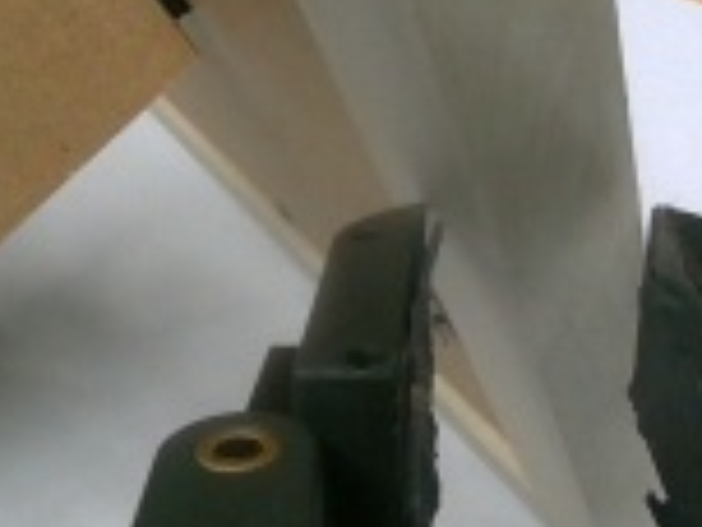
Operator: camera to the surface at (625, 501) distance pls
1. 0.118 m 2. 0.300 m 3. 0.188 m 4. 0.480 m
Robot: 3
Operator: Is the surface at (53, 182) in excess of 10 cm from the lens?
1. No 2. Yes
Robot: 2
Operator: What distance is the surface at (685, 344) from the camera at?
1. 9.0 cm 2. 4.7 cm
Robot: 1
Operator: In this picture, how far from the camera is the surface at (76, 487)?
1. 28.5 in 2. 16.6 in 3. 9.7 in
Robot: 3
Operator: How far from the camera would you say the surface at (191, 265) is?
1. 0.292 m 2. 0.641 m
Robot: 1
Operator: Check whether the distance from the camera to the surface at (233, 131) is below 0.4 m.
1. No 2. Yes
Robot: 2
